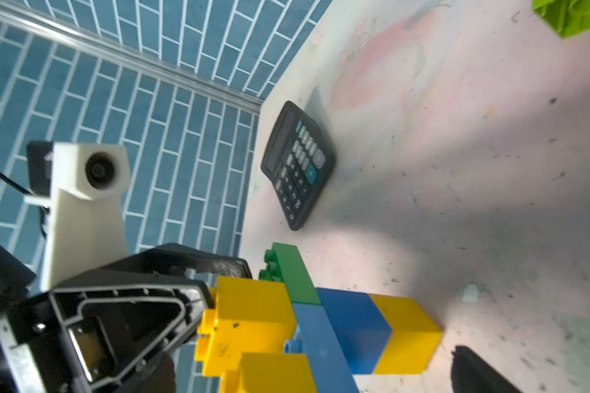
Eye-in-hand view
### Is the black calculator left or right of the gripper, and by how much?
1.4 centimetres left.

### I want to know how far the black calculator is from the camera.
38.7 centimetres.

